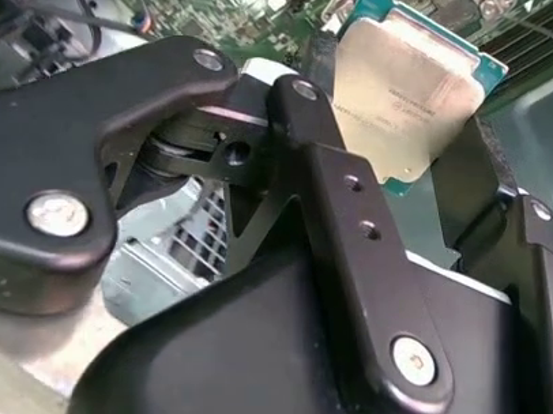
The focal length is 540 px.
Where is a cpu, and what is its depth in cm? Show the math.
Pixel: (409, 89)
Opposite edges: (333, 55), (456, 131)
Apparent size = √((456 − 333)² + (131 − 55)²) = 145 px
True size ≈ 4.1 cm
Depth = focal length × true size ÷ apparent size = 540 × 4.1 ÷ 145 = 15.3 cm
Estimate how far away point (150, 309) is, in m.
0.359
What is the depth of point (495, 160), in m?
0.135
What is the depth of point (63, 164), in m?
0.068
